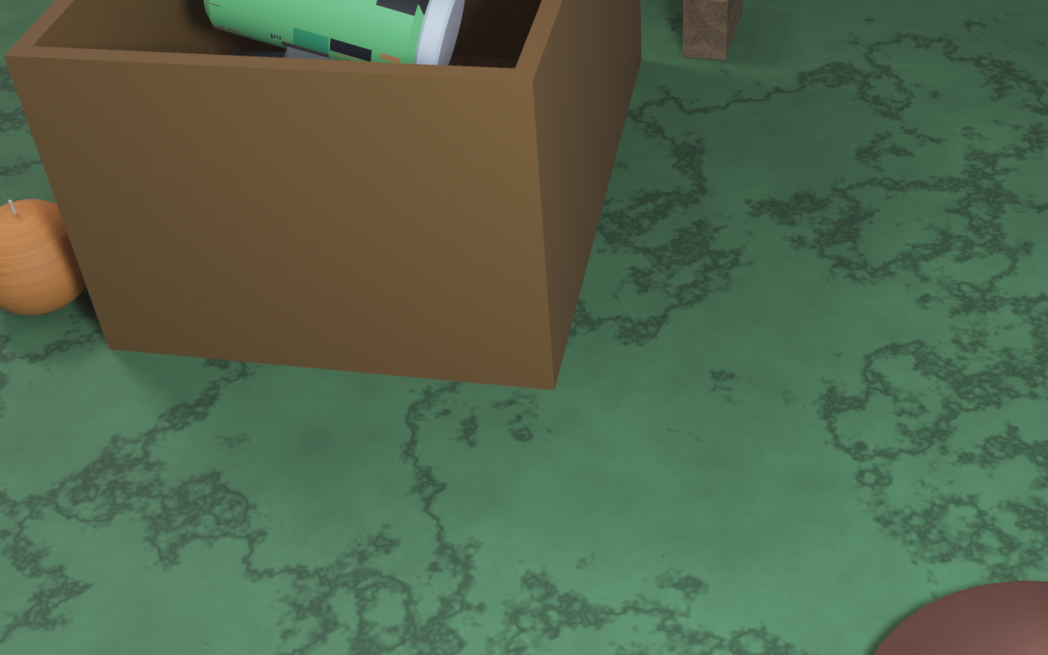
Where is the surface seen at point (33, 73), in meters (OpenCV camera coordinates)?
(-0.274, -0.142, 0.761)

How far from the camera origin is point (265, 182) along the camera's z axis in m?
0.780

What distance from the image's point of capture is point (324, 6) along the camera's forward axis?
841mm

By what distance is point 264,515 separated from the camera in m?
0.781

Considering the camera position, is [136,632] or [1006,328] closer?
[136,632]

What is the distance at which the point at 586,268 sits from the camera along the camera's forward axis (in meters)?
0.932

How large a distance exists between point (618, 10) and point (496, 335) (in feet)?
0.967

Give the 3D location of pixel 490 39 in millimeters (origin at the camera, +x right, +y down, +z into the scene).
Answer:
(-28, -241, 1138)

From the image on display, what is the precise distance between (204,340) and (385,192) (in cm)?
18.8

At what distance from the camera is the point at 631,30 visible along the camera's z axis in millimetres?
1060

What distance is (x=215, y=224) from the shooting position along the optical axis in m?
0.809

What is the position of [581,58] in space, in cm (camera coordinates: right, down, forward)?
(3.6, -16.6, 84.2)

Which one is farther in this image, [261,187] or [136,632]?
[261,187]

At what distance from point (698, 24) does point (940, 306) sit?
1.154 ft

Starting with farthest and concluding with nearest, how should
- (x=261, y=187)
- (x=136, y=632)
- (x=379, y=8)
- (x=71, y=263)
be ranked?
(x=71, y=263), (x=379, y=8), (x=261, y=187), (x=136, y=632)

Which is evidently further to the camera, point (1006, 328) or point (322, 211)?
point (1006, 328)

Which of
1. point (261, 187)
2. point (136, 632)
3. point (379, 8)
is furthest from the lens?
point (379, 8)

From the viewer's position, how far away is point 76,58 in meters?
0.749

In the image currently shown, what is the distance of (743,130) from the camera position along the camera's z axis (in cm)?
104.6

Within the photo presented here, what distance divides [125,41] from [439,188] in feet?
0.838

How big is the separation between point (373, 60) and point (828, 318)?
33.4 centimetres

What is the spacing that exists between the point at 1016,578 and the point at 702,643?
6.70 inches

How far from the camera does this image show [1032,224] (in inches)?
36.84
